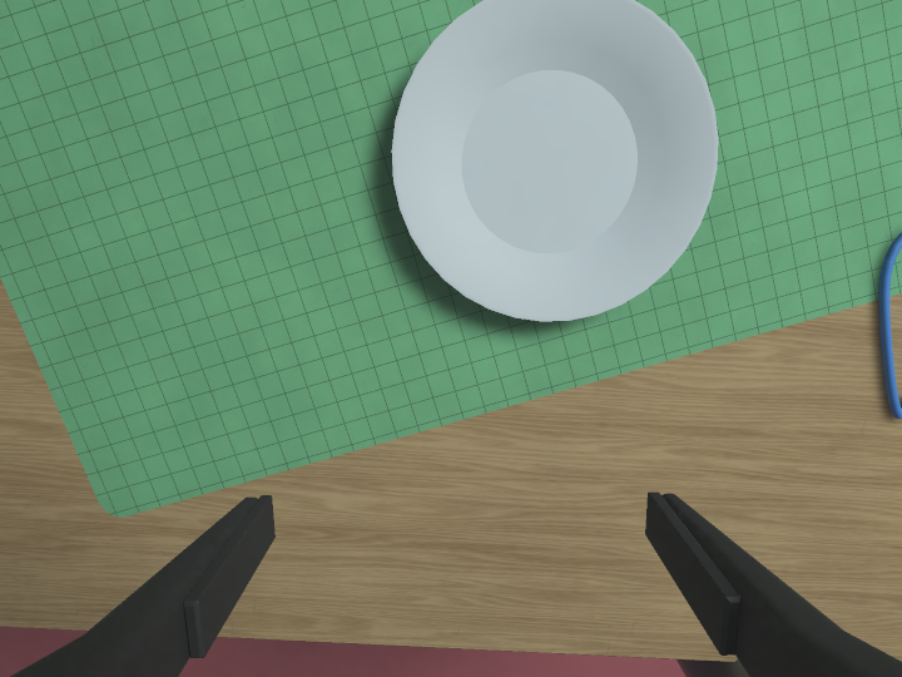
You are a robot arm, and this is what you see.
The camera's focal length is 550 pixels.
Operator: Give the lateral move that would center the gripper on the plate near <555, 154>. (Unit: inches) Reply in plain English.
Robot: The left/right gap between the gripper fingers and the plate near <555, 154> measures 2.4 inches to the right.
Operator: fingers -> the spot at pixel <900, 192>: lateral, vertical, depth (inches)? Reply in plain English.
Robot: Reaching the spot at pixel <900, 192> means the fingers travel 11.3 inches to the right, 3.1 inches up and 10.7 inches forward.
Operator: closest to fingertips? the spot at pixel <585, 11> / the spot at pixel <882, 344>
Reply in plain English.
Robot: Of the spot at pixel <585, 11> and the spot at pixel <882, 344>, the one closer to the gripper's fingertips is the spot at pixel <585, 11>.
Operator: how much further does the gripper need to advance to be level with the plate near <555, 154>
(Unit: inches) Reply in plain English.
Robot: The gripper's remaining advance to be level with the plate near <555, 154> is 10.4 inches.
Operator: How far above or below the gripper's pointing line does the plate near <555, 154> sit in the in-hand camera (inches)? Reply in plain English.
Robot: Viewed through the wrist-mounted camera, the plate near <555, 154> is displaced vertically from the gripper's boresight by 4.0 inches up.
